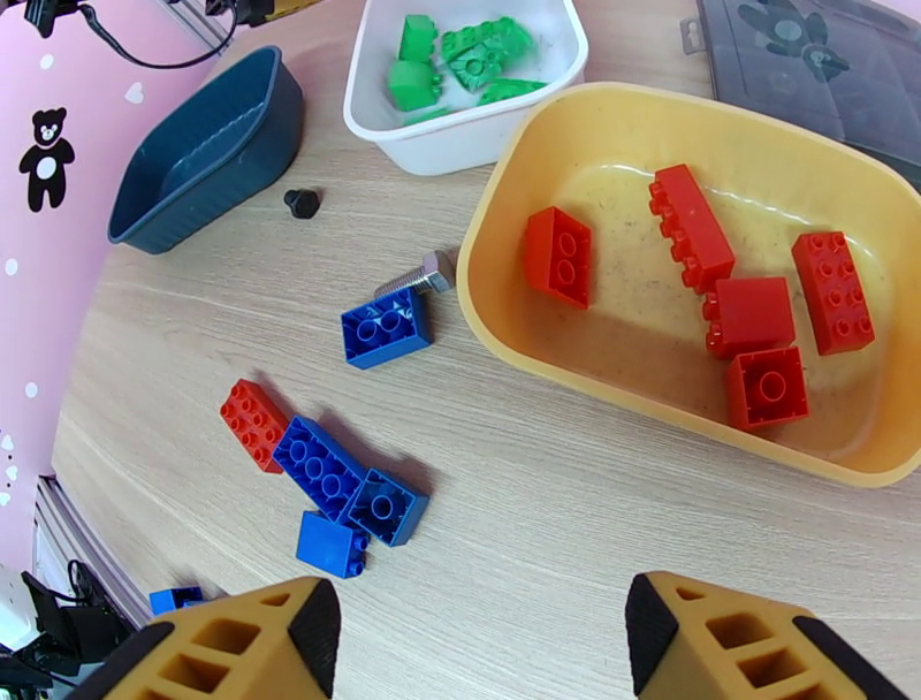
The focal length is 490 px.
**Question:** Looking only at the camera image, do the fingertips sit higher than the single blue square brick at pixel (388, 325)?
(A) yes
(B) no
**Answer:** (B) no

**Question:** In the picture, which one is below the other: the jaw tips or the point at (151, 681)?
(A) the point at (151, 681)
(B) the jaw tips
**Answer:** (A) the point at (151, 681)

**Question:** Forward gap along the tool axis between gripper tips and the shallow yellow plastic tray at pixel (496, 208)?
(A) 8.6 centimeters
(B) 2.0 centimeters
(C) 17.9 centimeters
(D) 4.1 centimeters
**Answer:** (C) 17.9 centimeters

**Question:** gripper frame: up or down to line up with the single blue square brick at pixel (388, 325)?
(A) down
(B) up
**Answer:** (A) down

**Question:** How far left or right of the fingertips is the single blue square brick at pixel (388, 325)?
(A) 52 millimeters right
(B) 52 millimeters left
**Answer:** (B) 52 millimeters left

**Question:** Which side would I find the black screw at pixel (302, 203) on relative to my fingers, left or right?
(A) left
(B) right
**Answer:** (A) left

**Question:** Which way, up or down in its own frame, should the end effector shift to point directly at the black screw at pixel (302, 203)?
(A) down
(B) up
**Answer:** (B) up

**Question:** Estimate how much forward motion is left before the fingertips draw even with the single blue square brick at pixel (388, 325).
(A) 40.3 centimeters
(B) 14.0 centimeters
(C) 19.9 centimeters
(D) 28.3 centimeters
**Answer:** (C) 19.9 centimeters

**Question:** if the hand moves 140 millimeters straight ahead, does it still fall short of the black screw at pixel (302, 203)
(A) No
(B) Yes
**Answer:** (B) Yes

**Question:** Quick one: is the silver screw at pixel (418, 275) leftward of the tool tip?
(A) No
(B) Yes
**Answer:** (B) Yes

